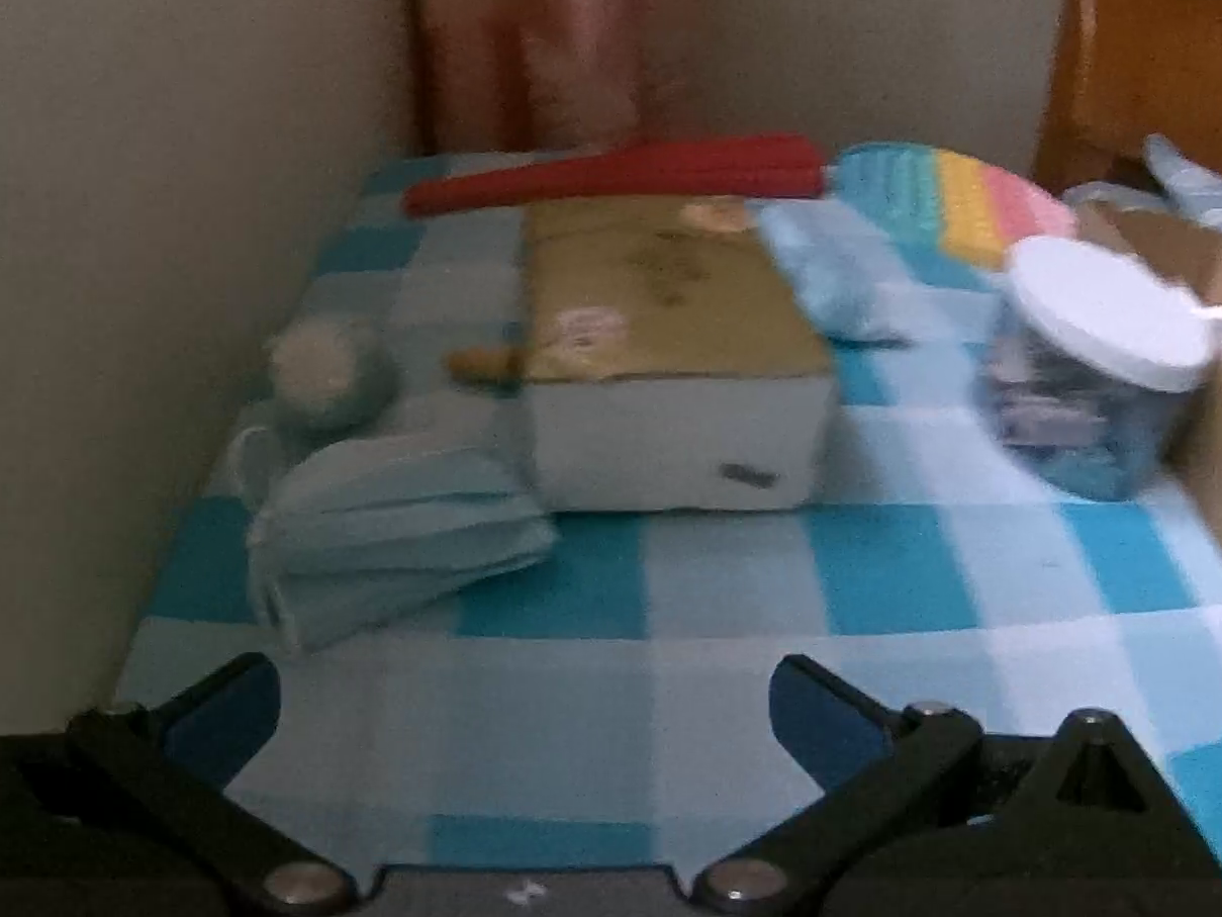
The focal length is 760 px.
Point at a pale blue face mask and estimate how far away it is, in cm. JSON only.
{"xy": [391, 542], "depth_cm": 20.3}
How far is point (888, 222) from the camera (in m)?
0.411
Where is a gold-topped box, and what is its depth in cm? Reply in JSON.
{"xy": [670, 350], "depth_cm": 21.0}
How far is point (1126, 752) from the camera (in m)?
0.069
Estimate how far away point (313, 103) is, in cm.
36.9
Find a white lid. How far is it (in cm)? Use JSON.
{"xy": [1110, 305], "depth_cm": 21.7}
